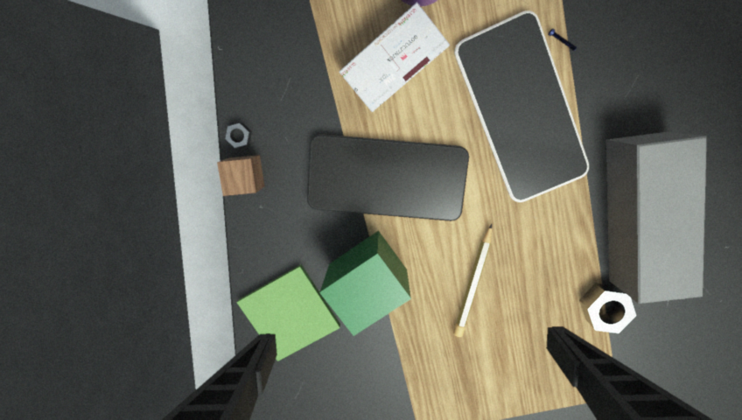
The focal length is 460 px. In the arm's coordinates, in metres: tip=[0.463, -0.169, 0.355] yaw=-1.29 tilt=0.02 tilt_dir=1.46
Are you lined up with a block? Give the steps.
Block: pixel (366, 283)
Going straight down, the gripper lands at: (393, 187)
Offset right in the picture ≈ -0.024 m
Offset up in the picture ≈ -0.068 m
Picture right, in the arm's axes = (cos(yaw), sin(yaw)) = (cos(-1.29), sin(-1.29)) = (0.277, -0.961)
Picture up, in the arm's axes = (-sin(yaw), cos(yaw)) = (0.961, 0.277)
Move = offset right × picture right + offset up × picture up = -0.024 × (0.277, -0.961) + (-0.068) × (0.961, 0.277) = (-0.072, 0.004) m
Target = tip + move = (0.463, -0.169) + (-0.072, 0.004) = (0.391, -0.165) m
Length of the move = √((-0.072)² + 0.004²) = 0.072 m
Lined up (within 0.02 m)? 0.072 ≥ 0.02, so no
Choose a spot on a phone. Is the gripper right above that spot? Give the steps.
Phone: pixel (387, 177)
Going straight down, the gripper lands at: (393, 187)
Offset right in the picture ≈ -0.005 m
Offset up in the picture ≈ 0.009 m
Picture right, in the arm's axes = (cos(yaw), sin(yaw)) = (cos(-1.29), sin(-1.29)) = (0.277, -0.961)
Picture up, in the arm's axes = (-sin(yaw), cos(yaw)) = (0.961, 0.277)
Move = offset right × picture right + offset up × picture up = -0.005 × (0.277, -0.961) + 0.009 × (0.961, 0.277) = (0.007, 0.007) m
Target = tip + move = (0.463, -0.169) + (0.007, 0.007) = (0.470, -0.162) m
Length of the move = √(0.007² + 0.007²) = 0.010 m
Lined up (within 0.02 m)? 0.010 < 0.02, so yes
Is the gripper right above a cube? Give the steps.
Cube: pixel (241, 175)
Going straight down, the gripper lands at: (393, 187)
Offset right in the picture ≈ -0.130 m
Offset up in the picture ≈ 0.017 m
Picture right, in the arm's axes = (cos(yaw), sin(yaw)) = (cos(-1.29), sin(-1.29)) = (0.277, -0.961)
Picture up, in the arm's axes = (-sin(yaw), cos(yaw)) = (0.961, 0.277)
Move = offset right × picture right + offset up × picture up = -0.130 × (0.277, -0.961) + 0.017 × (0.961, 0.277) = (-0.020, 0.130) m
Target = tip + move = (0.463, -0.169) + (-0.020, 0.130) = (0.443, -0.039) m
Length of the move = √((-0.020)² + 0.130²) = 0.132 m
Lined up (within 0.02 m)? 0.132 ≥ 0.02, so no
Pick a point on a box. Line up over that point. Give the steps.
Box: pixel (395, 57)
Going straight down, the gripper lands at: (393, 187)
Offset right in the picture ≈ 0.002 m
Offset up in the picture ≈ 0.108 m
Picture right, in the arm's axes = (cos(yaw), sin(yaw)) = (cos(-1.29), sin(-1.29)) = (0.277, -0.961)
Picture up, in the arm's axes = (-sin(yaw), cos(yaw)) = (0.961, 0.277)
Move = offset right × picture right + offset up × picture up = 0.002 × (0.277, -0.961) + 0.108 × (0.961, 0.277) = (0.104, 0.028) m
Target = tip + move = (0.463, -0.169) + (0.104, 0.028) = (0.567, -0.141) m
Length of the move = √(0.104² + 0.028²) = 0.108 m
Already lined up (within 0.02 m)? 0.108 ≥ 0.02, so no
